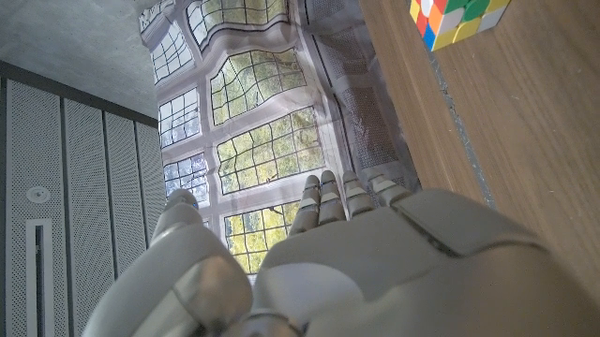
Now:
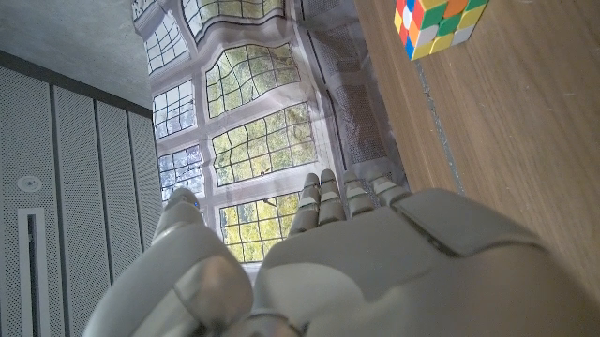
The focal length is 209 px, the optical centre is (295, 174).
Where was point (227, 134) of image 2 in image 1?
[232, 141]
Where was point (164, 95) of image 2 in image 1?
[169, 104]
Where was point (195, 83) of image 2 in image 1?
[200, 91]
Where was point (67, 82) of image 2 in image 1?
[77, 95]
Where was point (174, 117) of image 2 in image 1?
[179, 125]
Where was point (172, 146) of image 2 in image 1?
[177, 154]
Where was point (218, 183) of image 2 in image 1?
[223, 191]
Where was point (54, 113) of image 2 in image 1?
[64, 125]
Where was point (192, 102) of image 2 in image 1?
[197, 110]
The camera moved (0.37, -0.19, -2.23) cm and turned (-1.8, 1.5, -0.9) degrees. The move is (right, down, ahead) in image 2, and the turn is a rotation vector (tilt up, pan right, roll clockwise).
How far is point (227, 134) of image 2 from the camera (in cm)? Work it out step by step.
In image 1: (232, 141)
Lens distortion: small
Without the rotation = (232, 141) rotated by (1.8, -1.5, 0.9) degrees = (226, 133)
Parallax in x = 226 − 227 = -1 px, too small to triangulate
Depth by eye ≈ 68.5 cm
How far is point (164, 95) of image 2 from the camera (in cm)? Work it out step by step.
In image 1: (169, 104)
Lens distortion: small, but non-square pixels can throw off triangulation
Depth by eye ≈ 81.5 cm
